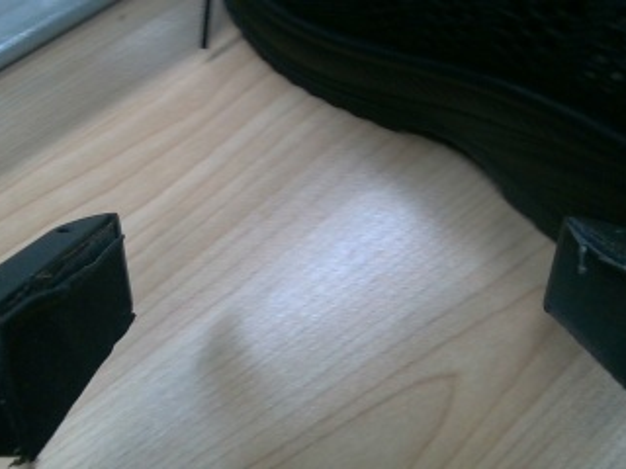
Where along the depth axis is the point at (495, 106), counting from the camera?
Its depth is about 0.103 m.

Of the point at (143, 170) and the point at (550, 346), which lies nearer to the camera?
the point at (550, 346)

Range to the point at (245, 274)?
Its depth is about 0.126 m.

